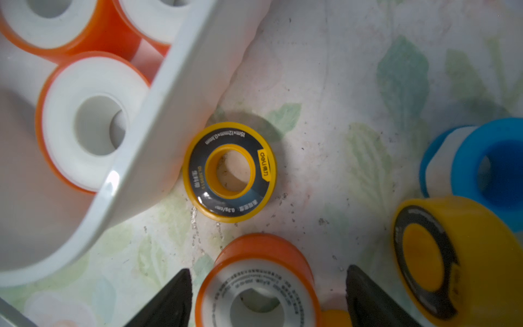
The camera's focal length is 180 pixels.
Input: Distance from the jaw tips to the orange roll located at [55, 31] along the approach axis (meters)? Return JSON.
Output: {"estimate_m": 0.052}
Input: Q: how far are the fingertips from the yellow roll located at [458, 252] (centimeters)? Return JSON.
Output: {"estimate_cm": 8.1}
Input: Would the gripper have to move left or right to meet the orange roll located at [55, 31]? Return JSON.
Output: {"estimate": "left"}
